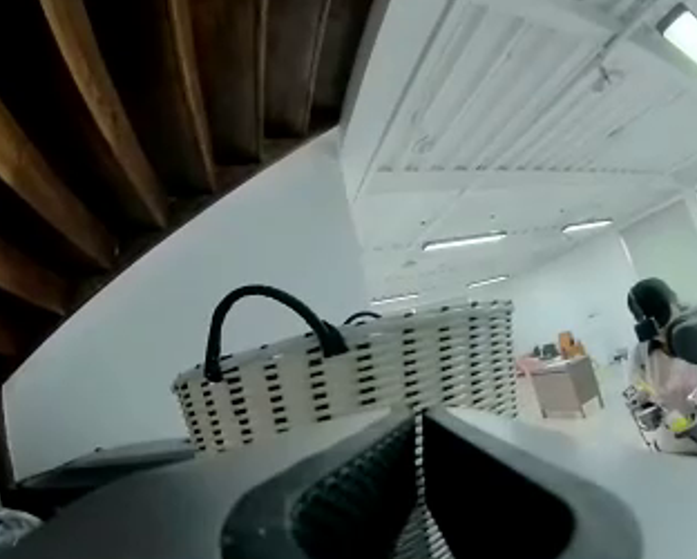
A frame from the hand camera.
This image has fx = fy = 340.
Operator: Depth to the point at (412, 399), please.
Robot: 0.29 metres.
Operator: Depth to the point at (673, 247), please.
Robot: 4.24 metres.
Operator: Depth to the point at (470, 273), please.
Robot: 5.58 metres.
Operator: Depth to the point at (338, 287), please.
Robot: 1.71 metres.
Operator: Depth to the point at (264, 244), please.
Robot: 1.64 metres.
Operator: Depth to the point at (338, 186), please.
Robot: 1.83 metres.
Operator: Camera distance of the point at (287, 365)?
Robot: 0.29 metres.
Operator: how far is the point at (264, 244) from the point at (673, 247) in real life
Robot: 6.60 metres.
